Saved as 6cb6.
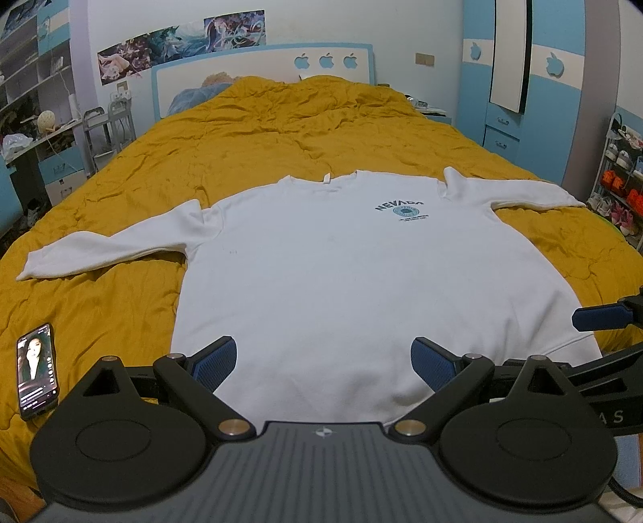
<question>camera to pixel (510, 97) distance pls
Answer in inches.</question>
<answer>59.3in</answer>
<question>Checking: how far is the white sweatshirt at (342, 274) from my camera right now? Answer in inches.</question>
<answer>14.1in</answer>
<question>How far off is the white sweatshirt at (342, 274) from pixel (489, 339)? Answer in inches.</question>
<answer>7.3in</answer>
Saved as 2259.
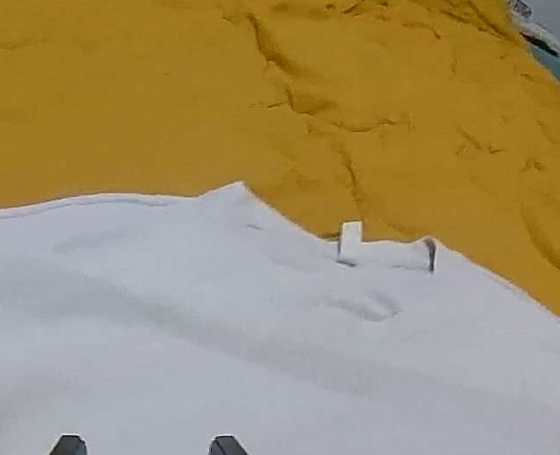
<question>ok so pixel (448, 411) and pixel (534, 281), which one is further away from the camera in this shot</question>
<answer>Pixel (534, 281)</answer>
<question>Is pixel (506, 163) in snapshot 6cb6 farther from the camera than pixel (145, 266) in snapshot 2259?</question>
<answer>Yes</answer>
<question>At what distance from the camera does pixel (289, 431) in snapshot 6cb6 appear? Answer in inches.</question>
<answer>2.4in</answer>
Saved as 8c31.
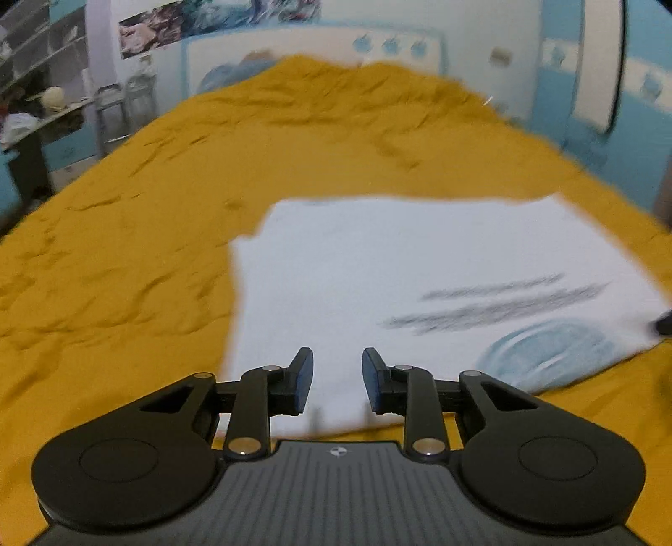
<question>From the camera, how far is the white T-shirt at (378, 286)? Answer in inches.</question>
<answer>11.7in</answer>
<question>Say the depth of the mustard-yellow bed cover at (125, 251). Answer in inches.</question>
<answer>13.8in</answer>
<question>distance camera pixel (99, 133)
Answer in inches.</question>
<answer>49.1in</answer>
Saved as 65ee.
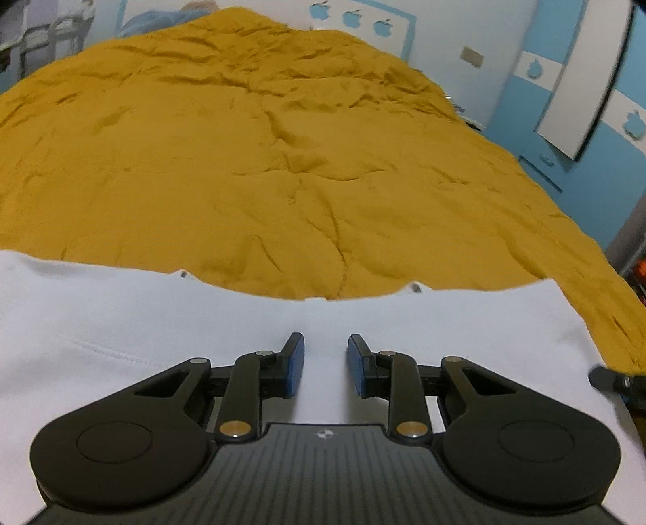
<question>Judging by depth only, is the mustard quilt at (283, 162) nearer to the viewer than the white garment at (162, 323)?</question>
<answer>No</answer>
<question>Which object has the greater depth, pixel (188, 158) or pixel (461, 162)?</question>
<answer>Pixel (461, 162)</answer>
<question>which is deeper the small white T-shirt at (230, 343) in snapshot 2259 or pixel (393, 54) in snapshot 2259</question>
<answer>Pixel (393, 54) in snapshot 2259</answer>
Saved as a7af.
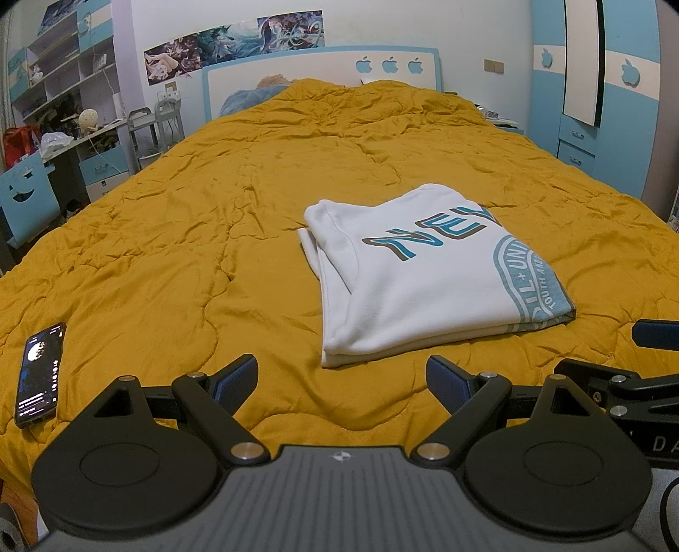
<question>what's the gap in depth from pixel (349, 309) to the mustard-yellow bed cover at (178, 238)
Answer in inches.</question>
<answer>8.9in</answer>
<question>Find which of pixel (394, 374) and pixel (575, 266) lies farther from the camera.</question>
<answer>Pixel (575, 266)</answer>
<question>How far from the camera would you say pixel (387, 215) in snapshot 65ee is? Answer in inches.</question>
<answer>10.8in</answer>
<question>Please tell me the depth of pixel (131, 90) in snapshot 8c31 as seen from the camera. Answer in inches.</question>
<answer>47.1in</answer>
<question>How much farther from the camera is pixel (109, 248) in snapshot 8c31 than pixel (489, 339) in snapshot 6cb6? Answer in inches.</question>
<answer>3.6in</answer>
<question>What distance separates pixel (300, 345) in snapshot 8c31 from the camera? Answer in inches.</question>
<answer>9.4in</answer>
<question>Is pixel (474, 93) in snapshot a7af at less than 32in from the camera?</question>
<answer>No</answer>
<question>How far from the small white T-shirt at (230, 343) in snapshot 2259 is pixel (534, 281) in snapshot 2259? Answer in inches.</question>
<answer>12.6in</answer>
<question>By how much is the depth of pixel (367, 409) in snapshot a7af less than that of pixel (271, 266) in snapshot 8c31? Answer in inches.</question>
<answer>4.9in</answer>
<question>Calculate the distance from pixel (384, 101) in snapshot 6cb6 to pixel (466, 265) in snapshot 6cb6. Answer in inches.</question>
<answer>62.0in</answer>
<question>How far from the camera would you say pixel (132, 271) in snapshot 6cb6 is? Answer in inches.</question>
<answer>15.8in</answer>
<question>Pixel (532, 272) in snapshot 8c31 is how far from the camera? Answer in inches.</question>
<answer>12.5in</answer>
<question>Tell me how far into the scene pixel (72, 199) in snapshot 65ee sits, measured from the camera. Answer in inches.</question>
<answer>7.6in</answer>
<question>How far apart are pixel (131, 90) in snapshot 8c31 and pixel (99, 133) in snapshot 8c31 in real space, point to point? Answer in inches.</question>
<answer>12.1in</answer>
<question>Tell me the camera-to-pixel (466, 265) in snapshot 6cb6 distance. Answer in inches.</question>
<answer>14.5in</answer>
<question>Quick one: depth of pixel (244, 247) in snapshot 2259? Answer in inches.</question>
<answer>15.7in</answer>
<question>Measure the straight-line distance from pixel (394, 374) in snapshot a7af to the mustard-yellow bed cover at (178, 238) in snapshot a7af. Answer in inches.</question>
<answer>17.0in</answer>
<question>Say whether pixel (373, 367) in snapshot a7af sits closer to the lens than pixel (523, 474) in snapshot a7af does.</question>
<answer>No</answer>
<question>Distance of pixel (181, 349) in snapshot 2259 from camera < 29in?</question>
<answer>Yes</answer>
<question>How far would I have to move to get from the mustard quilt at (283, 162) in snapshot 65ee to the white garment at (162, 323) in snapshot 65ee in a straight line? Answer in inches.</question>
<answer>9.3in</answer>
